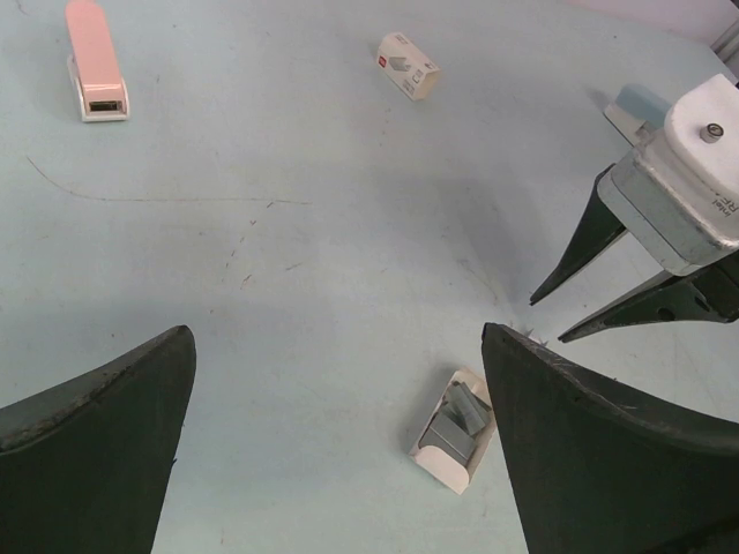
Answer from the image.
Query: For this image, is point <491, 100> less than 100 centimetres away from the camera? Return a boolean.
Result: true
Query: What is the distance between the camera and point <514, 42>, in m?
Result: approximately 0.562 metres
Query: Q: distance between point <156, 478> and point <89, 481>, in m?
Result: approximately 0.032 metres
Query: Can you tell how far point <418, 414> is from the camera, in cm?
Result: approximately 27.4 centimetres
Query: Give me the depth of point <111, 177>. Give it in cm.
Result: approximately 28.2 centimetres
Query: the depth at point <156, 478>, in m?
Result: approximately 0.115 metres
